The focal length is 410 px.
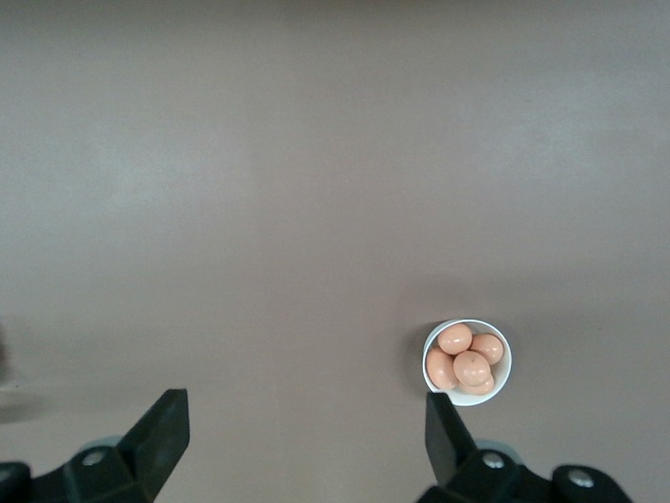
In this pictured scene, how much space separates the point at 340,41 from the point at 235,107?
0.163 metres

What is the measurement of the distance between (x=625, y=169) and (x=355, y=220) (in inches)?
14.84

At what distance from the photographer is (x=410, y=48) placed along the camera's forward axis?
52.8 centimetres

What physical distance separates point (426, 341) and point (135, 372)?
412mm

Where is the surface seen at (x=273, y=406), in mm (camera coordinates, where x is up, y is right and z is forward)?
(-219, -92, 580)

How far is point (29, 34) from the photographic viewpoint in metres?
0.519

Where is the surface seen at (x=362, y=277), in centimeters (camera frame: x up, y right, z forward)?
(-3.3, 3.5, 56.1)

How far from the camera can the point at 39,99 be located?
528 mm

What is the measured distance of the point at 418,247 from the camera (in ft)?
1.830

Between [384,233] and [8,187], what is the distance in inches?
20.13

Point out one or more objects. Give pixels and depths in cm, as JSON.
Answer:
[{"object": "bowl", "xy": [428, 367], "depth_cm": 54.4}, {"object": "eggs", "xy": [458, 340], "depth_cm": 52.7}]

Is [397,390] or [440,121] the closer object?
[440,121]

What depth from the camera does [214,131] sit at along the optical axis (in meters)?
0.537

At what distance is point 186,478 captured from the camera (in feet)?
1.936

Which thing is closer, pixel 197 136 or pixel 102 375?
pixel 197 136

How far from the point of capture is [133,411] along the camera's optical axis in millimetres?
578

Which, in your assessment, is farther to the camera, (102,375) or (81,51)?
(102,375)

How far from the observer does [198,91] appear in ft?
1.740
